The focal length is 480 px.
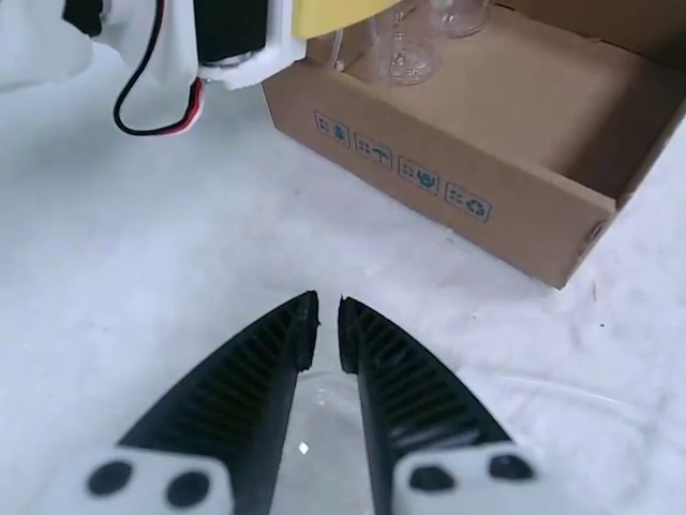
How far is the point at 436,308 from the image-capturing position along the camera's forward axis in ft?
0.70

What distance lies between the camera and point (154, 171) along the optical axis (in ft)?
0.88

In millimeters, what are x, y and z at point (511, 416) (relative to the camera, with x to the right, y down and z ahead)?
(61, 61, 187)

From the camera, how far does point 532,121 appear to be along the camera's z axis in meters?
0.26

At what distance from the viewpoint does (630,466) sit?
172 millimetres

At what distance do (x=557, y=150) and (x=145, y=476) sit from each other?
23.8 centimetres

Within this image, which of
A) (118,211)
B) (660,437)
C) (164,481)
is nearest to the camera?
(164,481)

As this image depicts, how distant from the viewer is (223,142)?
0.28 meters

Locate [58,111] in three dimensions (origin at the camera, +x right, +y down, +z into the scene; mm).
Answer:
(-184, -91, 301)

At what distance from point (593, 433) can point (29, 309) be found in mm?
249

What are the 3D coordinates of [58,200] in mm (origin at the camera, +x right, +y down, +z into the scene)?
(-159, -31, 261)

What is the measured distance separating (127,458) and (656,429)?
18.1cm

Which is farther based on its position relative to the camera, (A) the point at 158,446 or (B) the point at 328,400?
(B) the point at 328,400

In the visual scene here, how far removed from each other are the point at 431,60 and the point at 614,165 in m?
0.12

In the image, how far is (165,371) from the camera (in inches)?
8.13

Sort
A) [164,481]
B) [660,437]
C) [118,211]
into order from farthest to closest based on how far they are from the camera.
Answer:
1. [118,211]
2. [660,437]
3. [164,481]

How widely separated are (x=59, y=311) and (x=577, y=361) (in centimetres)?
22.9

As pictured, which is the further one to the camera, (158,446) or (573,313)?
(573,313)

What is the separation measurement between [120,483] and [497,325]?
0.540 feet

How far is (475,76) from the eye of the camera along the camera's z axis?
28.4cm

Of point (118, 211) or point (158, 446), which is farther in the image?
point (118, 211)

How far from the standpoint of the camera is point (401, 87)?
27.9cm

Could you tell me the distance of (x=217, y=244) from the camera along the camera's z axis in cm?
23.8
